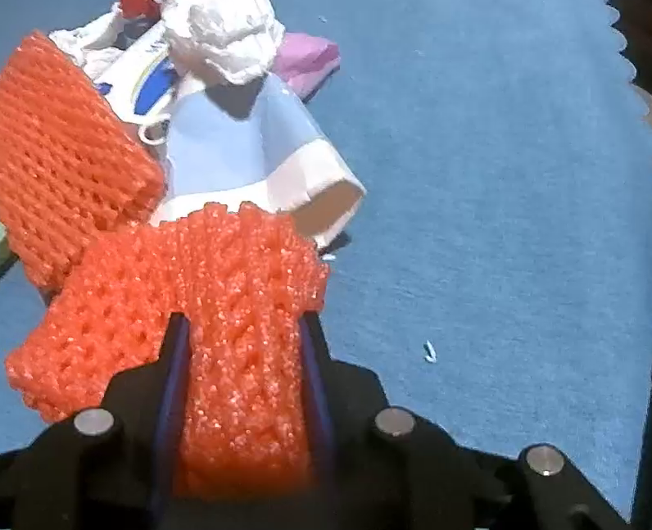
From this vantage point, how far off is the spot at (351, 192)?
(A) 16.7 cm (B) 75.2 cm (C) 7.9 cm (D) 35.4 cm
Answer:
A
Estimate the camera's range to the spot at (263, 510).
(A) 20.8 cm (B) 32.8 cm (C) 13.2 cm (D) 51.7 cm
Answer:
C
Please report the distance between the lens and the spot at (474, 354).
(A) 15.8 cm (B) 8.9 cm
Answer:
A
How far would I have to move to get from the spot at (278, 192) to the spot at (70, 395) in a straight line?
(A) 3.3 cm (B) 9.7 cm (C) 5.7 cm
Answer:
B
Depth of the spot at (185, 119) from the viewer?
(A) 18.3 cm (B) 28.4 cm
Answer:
A
